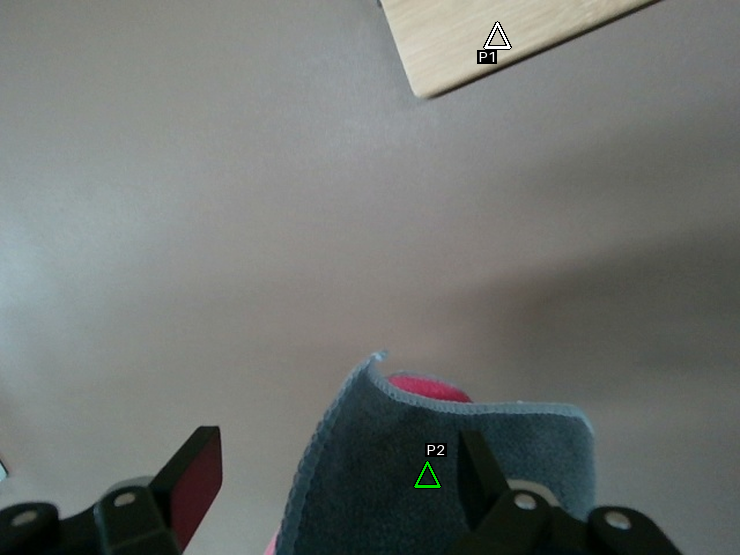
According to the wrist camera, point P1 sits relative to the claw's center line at 18.6 cm up.
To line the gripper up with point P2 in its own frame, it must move 0.9 cm down.
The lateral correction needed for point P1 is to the right.
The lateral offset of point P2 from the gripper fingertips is 3.1 cm to the right.
